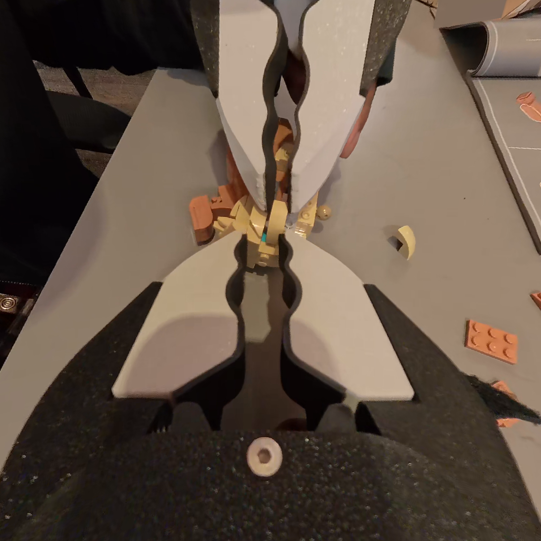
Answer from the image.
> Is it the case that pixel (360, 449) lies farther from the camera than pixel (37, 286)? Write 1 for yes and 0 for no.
0
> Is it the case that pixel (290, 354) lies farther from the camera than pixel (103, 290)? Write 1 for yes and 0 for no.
0
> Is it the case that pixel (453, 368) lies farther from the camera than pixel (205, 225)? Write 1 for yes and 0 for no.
0
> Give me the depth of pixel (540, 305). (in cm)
17.4
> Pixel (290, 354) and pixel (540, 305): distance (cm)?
18.2
